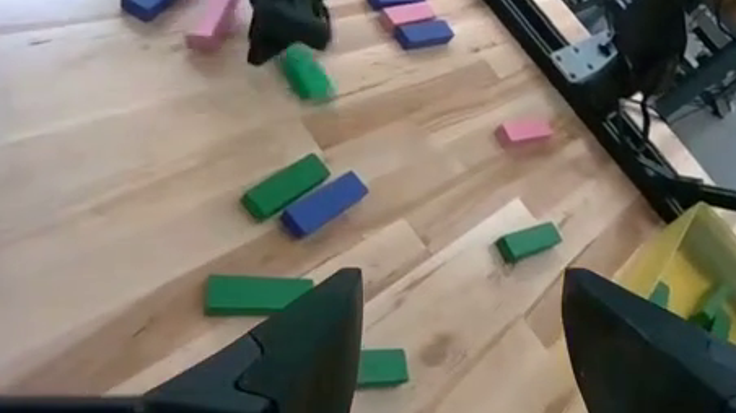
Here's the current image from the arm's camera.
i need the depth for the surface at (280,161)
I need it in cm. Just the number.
45.5
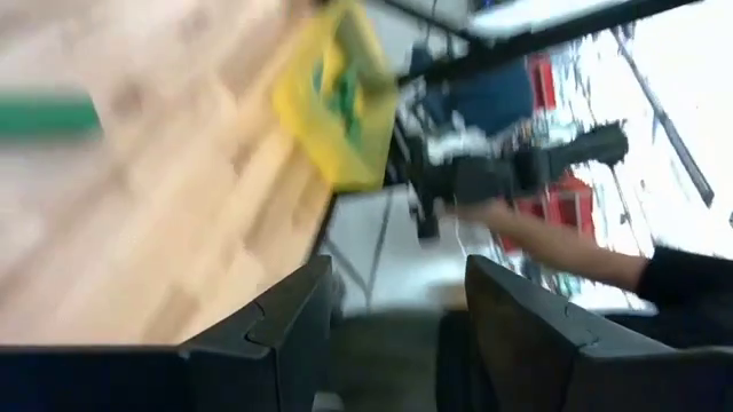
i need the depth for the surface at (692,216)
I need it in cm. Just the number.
348.7
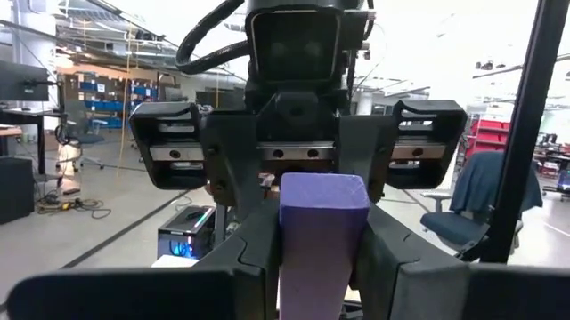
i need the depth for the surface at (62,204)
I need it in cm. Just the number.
313.4
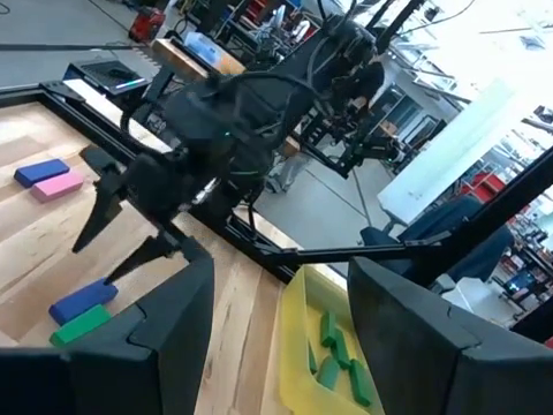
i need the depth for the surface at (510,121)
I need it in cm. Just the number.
432.2
